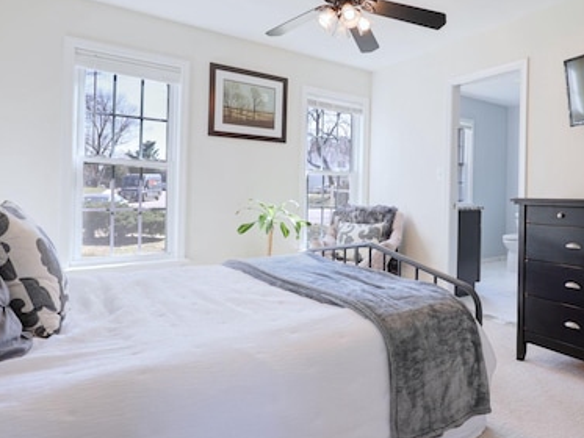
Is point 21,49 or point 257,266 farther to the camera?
point 21,49

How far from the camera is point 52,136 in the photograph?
11.4ft

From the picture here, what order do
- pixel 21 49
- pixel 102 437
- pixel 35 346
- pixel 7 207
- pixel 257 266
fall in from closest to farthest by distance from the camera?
pixel 102 437, pixel 35 346, pixel 7 207, pixel 257 266, pixel 21 49

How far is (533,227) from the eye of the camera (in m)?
2.43

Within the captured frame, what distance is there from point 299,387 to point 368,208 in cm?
323

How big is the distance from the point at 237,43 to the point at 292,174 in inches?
54.0

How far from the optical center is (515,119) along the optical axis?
6128mm

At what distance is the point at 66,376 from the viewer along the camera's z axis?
1163 mm

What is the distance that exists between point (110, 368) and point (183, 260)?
9.14 feet

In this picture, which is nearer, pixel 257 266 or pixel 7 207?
pixel 7 207

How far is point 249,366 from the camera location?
1.25m

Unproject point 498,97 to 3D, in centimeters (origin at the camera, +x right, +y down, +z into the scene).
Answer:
(307, -180, 563)

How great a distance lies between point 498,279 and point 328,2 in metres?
4.07

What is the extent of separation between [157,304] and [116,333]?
331mm

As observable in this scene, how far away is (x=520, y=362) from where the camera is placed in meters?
2.56

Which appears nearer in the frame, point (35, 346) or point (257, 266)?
point (35, 346)

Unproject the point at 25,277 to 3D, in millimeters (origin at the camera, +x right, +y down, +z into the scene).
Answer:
(-810, 178, 1519)

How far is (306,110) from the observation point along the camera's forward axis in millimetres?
4449

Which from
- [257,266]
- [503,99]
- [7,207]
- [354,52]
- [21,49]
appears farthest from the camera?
[503,99]

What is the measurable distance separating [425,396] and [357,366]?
1.13ft

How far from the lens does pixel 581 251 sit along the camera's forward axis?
7.07ft

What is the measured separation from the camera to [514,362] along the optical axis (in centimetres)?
256

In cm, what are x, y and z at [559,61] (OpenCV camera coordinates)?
(200, -118, 273)
